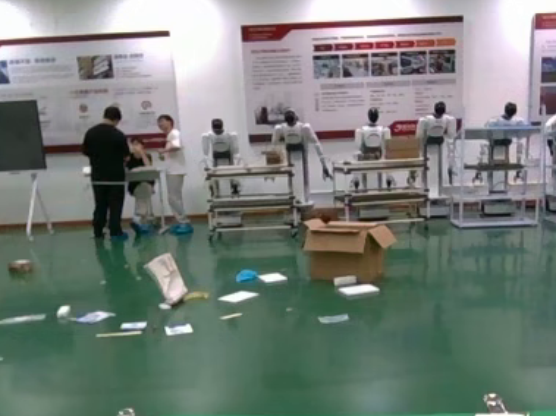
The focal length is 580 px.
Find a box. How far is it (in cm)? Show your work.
Position in the image: (338, 246)
Edge pixels: (304, 248), (383, 253)
Size in pixels = √((383 − 304)² + (253 − 248)²) = 79 px
True size ≈ 57.6 cm
Depth = focal length × true size ÷ size in pixels = 580 × 57.6 ÷ 79 = 422.9 cm
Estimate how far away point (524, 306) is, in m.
3.36
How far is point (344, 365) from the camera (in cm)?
266.9
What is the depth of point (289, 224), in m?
5.81
